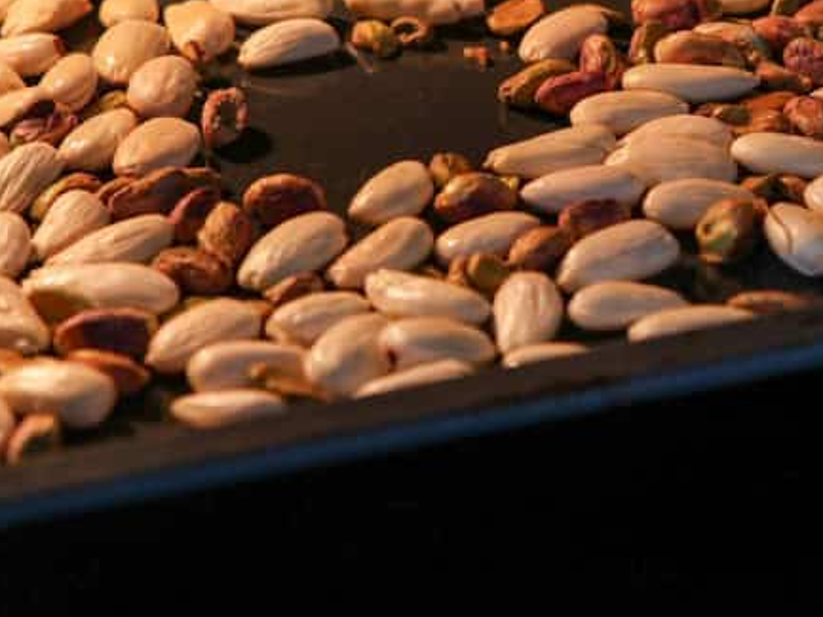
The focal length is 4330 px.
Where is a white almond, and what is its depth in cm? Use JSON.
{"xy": [99, 287], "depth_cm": 62.9}
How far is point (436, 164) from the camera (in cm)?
66.2
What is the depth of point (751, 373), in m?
0.591
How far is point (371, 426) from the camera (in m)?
0.575
